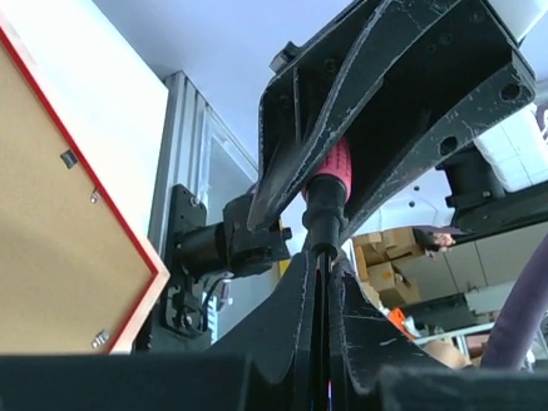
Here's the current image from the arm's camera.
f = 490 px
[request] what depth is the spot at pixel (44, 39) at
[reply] Estimated at 517 mm.
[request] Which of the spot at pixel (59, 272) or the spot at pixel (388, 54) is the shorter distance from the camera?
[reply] That's the spot at pixel (388, 54).
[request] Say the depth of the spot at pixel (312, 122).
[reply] Its depth is about 206 mm.
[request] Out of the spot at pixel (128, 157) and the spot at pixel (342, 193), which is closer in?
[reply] That's the spot at pixel (342, 193).
